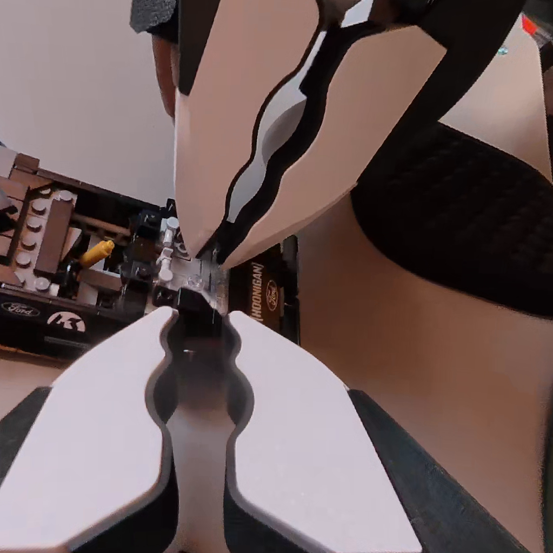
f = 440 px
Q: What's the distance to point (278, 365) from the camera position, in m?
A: 0.101 meters or so.
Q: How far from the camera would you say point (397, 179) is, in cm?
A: I'd estimate 28.8 centimeters.
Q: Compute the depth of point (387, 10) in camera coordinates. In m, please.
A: 0.150 meters, roughly.
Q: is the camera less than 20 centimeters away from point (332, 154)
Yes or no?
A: Yes
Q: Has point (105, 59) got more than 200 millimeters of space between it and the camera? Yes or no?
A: Yes
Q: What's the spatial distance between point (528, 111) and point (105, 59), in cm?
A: 39.8 centimeters
